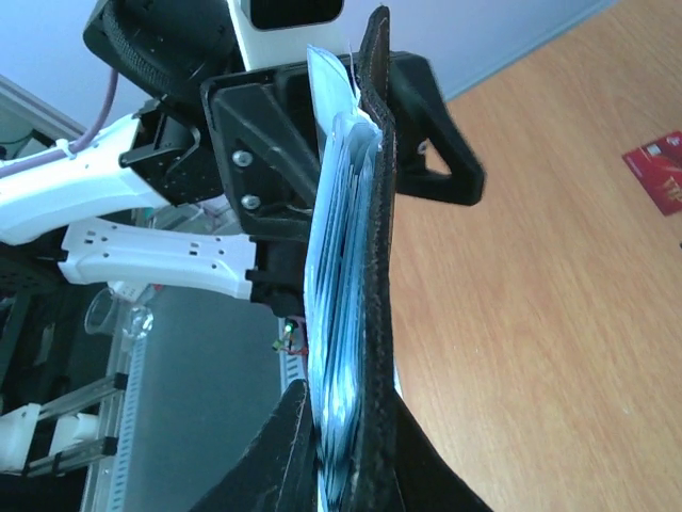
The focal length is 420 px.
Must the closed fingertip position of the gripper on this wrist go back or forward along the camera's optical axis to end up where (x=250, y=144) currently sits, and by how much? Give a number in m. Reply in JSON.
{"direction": "forward", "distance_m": 0.065}

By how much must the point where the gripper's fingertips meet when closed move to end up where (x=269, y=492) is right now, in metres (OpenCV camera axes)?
(-0.009, -0.004, -0.043)

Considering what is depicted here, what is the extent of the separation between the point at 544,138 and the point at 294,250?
329 millimetres

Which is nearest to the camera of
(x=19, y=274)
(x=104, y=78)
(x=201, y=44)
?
(x=201, y=44)

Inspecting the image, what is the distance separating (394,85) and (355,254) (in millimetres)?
129

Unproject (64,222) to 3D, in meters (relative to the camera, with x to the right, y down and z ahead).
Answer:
(-0.238, -0.027, 0.362)

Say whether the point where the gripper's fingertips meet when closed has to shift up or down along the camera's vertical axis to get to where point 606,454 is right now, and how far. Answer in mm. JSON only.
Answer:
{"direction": "down", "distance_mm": 134}

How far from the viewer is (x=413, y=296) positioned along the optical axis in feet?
1.69

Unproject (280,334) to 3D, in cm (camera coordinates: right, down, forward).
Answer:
(-8.3, 11.9, 61.3)

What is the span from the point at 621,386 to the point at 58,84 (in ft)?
2.58

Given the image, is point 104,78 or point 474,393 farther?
point 104,78

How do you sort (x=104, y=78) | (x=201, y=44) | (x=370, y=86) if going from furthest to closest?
(x=104, y=78) → (x=201, y=44) → (x=370, y=86)

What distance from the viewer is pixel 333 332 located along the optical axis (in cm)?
7.1

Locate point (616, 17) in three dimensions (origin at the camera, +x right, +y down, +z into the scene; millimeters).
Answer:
(346, -292, 515)

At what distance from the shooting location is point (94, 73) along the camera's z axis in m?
0.60

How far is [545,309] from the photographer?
0.42 meters

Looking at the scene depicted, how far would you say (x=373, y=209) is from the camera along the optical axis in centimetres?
7.8

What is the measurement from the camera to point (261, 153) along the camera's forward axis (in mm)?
157

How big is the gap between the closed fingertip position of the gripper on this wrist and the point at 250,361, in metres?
0.56

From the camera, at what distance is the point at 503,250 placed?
47.4 cm

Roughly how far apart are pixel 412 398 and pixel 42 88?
2.192ft

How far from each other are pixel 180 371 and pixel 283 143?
65.6cm

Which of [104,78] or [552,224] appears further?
[104,78]

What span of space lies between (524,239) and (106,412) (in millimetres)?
786

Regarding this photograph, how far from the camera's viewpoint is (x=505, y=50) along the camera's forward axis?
63.8 centimetres

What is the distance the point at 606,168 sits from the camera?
445 mm
